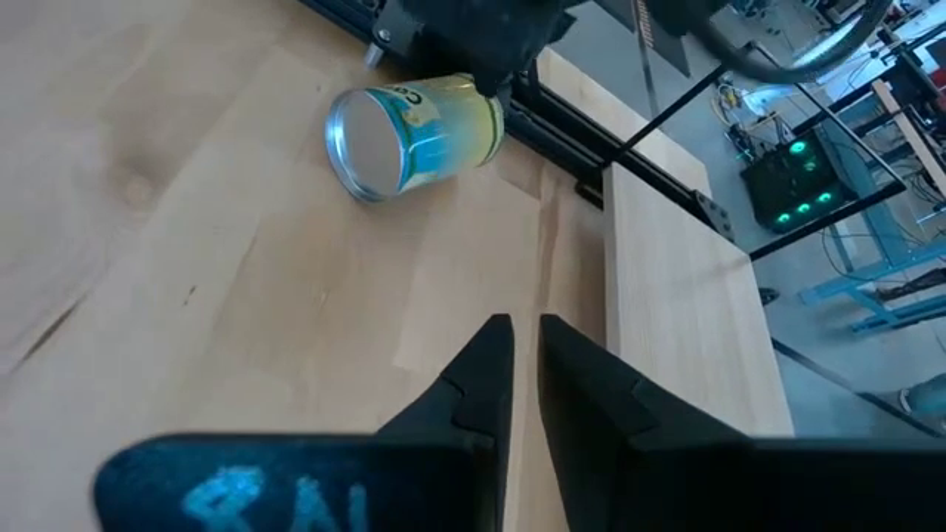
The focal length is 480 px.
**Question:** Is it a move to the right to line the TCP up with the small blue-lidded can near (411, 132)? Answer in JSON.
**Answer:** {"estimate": false}

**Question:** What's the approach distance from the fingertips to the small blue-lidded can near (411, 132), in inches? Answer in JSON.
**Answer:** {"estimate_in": 7.2}

